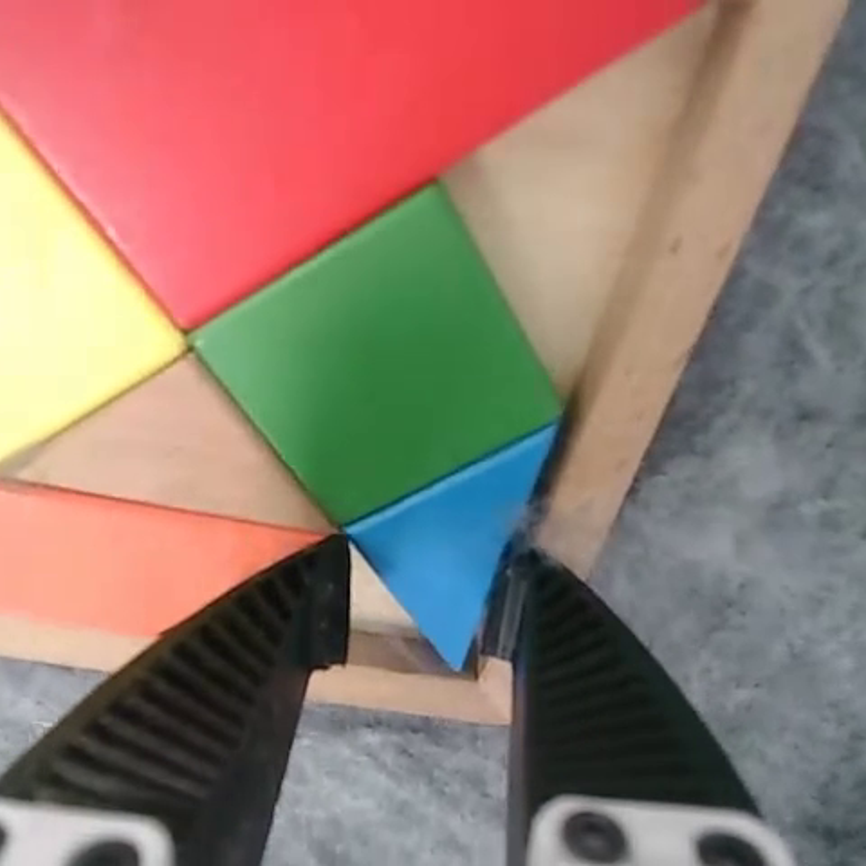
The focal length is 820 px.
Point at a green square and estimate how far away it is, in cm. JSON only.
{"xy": [385, 368], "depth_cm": 11.4}
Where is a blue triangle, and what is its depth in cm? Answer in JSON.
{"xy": [433, 545], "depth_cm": 12.9}
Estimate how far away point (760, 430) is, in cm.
10.9
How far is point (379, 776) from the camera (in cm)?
15.3
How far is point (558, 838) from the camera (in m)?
0.072
